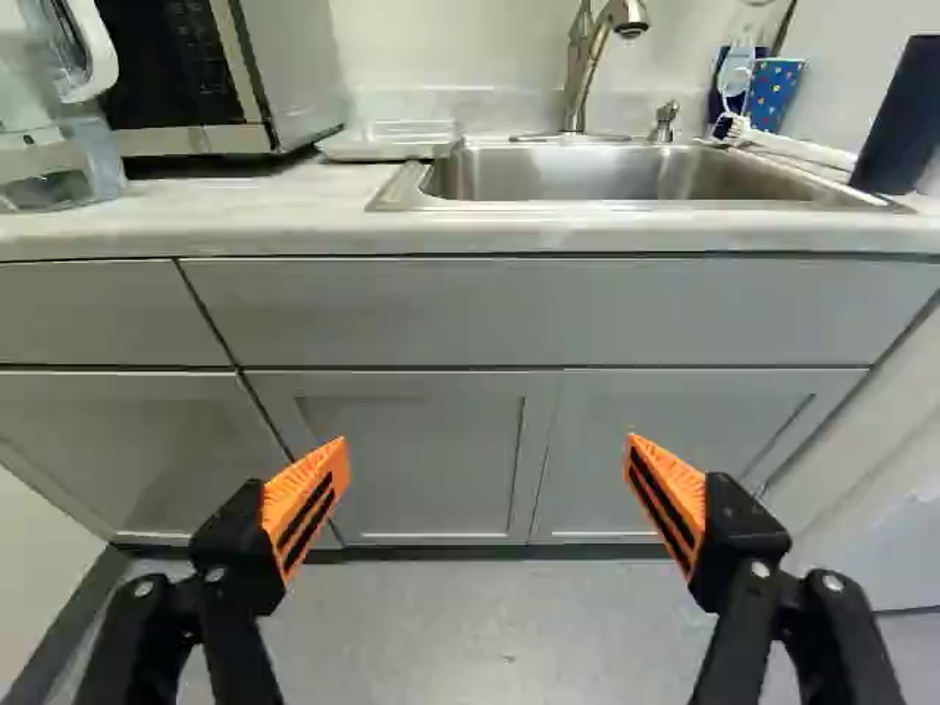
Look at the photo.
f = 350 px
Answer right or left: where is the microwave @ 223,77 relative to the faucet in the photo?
left
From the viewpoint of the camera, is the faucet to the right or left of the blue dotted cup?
left
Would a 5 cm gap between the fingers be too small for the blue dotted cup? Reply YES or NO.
YES
